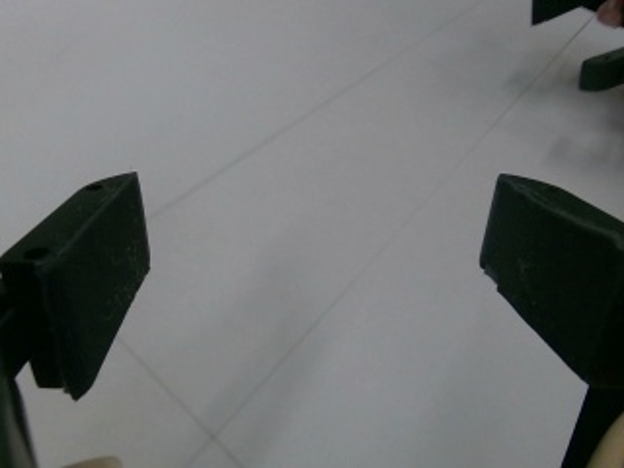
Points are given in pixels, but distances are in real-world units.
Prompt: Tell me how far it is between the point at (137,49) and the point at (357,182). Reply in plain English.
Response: The estimated distance from the point at (357,182) to the point at (137,49) is 175 millimetres.

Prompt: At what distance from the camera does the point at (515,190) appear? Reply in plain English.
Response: The point at (515,190) sits 91 millimetres from the camera.

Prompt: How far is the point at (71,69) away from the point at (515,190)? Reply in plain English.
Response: A straight line from the point at (71,69) to the point at (515,190) would be 267 millimetres long.

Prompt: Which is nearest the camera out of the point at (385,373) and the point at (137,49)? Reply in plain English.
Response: Comparing how far the point at (385,373) and the point at (137,49) are from the camera, the nearer is the point at (385,373).

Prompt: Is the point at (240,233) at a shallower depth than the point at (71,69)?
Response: yes

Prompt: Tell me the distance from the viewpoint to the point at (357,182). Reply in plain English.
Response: The depth of the point at (357,182) is 244 millimetres.

